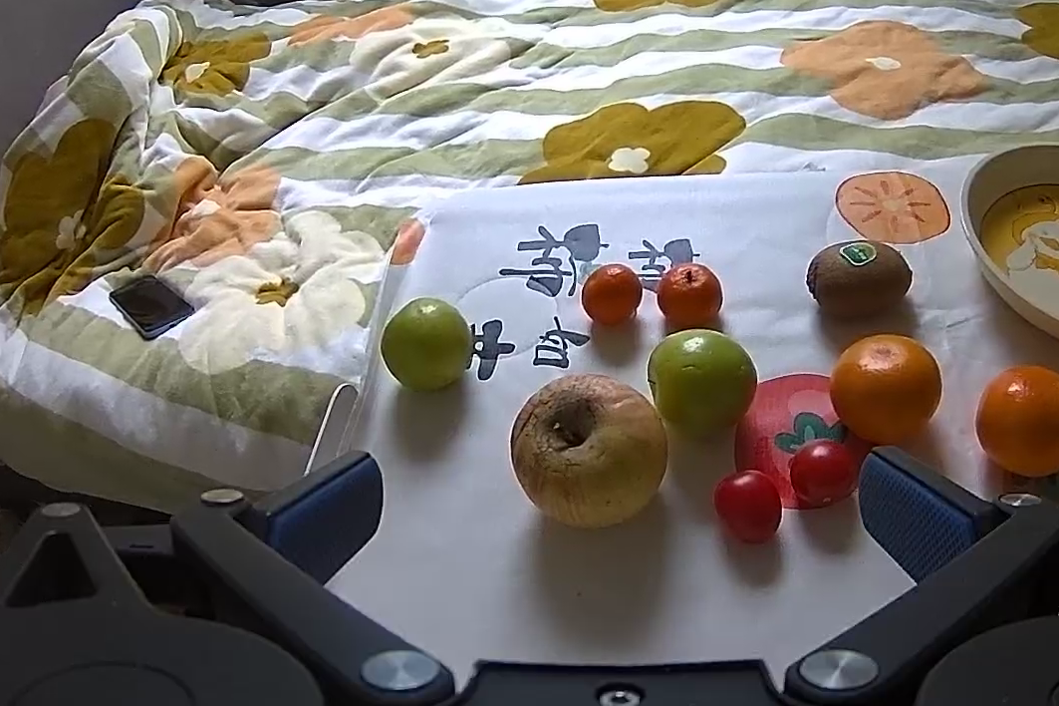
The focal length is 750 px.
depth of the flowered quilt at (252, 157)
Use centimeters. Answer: It's about 104.3 centimeters away.
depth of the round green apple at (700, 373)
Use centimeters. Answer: It's about 36.2 centimeters away.
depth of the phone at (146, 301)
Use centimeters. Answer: It's about 82.0 centimeters away.
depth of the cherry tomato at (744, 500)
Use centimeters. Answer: It's about 33.3 centimeters away.
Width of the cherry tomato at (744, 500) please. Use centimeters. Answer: Best guess: 3.0 centimeters.
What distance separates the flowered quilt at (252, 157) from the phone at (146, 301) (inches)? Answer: About 12.4 inches apart.
